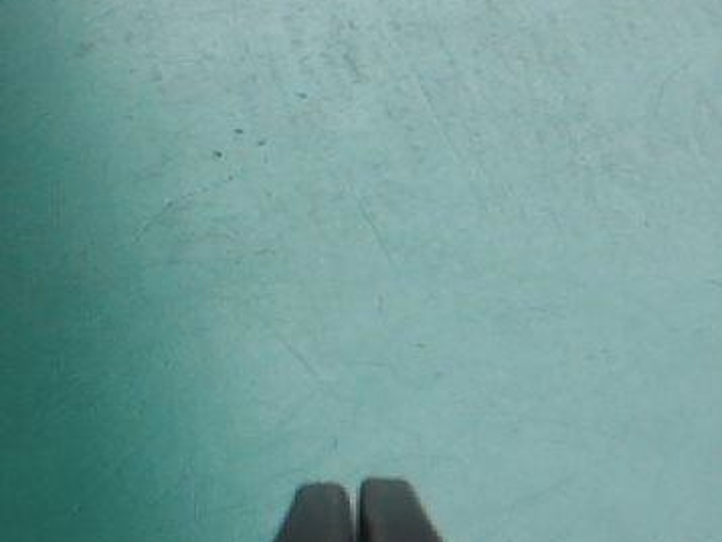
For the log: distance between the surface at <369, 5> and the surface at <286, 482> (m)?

0.212 metres.

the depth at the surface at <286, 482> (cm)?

29.6 centimetres.

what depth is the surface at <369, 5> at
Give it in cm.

41.6 centimetres.

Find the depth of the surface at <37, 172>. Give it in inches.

14.3 inches.

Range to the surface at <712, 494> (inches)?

11.6 inches.

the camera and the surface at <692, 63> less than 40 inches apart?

Yep.

